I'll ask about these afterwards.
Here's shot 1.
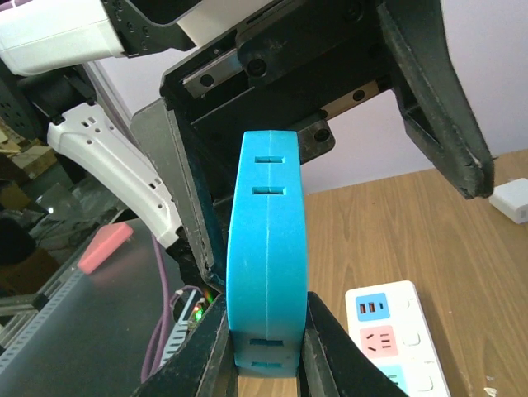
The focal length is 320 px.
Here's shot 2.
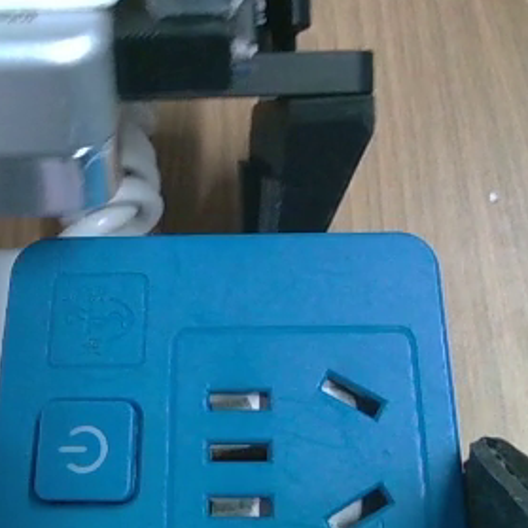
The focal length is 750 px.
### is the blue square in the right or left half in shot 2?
Left.

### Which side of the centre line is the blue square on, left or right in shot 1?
Right.

